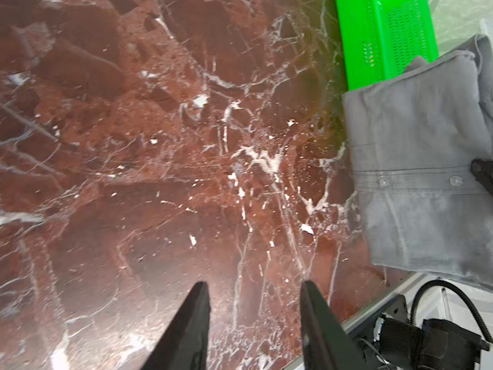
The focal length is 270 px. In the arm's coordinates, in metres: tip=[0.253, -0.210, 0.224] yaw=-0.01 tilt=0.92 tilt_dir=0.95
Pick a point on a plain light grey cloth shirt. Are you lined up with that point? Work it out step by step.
Plain light grey cloth shirt: at (431, 120)
Spot straight below the gripper: (120, 247)
Offset right in the image ≈ 0.280 m
Offset up in the image ≈ 0.129 m
Image right, in the arm's axes = (cos(yaw), sin(yaw)) = (cos(-0.01), sin(-0.01)) = (1.000, -0.010)
Image up, in the arm's axes = (-sin(yaw), cos(yaw)) = (0.010, 1.000)
Move = offset right × image right + offset up × image up = 0.280 × (1.000, -0.010) + 0.129 × (0.010, 1.000) = (0.281, 0.126) m
New position = tip + move = (0.253, -0.210) + (0.281, 0.126) = (0.534, -0.084) m
Distance to move = √(0.281² + 0.126²) = 0.308 m
Lined up (within 0.02 m)? 0.308 ≥ 0.02, so no
